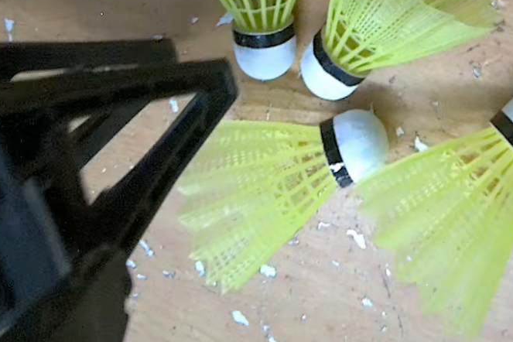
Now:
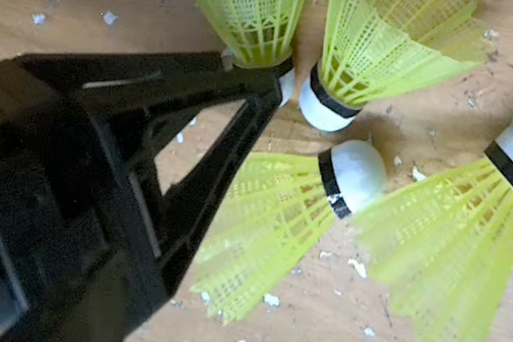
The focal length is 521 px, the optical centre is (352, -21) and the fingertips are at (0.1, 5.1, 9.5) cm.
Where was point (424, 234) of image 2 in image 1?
[427, 203]
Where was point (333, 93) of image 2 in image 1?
[337, 60]
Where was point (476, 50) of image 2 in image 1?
[485, 18]
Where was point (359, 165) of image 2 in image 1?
[362, 134]
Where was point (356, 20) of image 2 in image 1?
out of view
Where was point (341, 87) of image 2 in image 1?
[346, 53]
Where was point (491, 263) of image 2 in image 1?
[495, 233]
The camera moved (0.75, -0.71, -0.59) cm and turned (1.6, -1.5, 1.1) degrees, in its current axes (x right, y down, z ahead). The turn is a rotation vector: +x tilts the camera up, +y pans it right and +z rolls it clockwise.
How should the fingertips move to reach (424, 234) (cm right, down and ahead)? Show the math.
Match in image 1: (427, 203)
Lens distortion: small
Corrected for the turn = (427, 203) rotated by (-1.6, 1.5, -1.1) degrees = (447, 220)
Disparity in x = 447 − 424 = 23 px
Pixels from centre = 447 − 352 = 95 px
Depth = (focal length × move right − pixels from centre × move ahead) ÷ disparity = (521 × 0.75 − 95 × (-0.59)) ÷ 23 = (390.75 − (-56.05)) ÷ 23 = 446.8 ÷ 23 = 19.4 cm
Right of the camera ≈ 2.7 cm
Down from the camera ≈ 8.8 cm
Offset = (right, down, depth) − fingertips = (2.7, 8.8, 19.4) − (0.1, 5.1, 9.5) = (2.6, 3.7, 9.9) cm
Would the fingertips close on that exact spot? no
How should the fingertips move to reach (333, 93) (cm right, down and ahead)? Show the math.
Match in image 1: (337, 60)
Lens distortion: small
Corrected for the turn = (337, 60) rotated by (-1.6, 1.5, -1.1) degrees = (352, 75)
Disparity in x = 352 − 333 = 19 px
Pixels from centre = 352 − 352 = 0 px
Depth = (focal length × move right − pixels from centre × move ahead) ÷ disparity = (521 × 0.75 − 0 × (-0.59)) ÷ 19 = (390.75 − 0) ÷ 19 = 390.75 ÷ 19 = 20.6 cm
Right of the camera ≈ -0.7 cm
Down from the camera ≈ 4.2 cm
Offset = (right, down, depth) − fingertips = (-0.7, 4.2, 20.6) − (0.1, 5.1, 9.5) = (-0.8, -0.9, 11.1) cm
Would the fingertips close on that exact spot? no
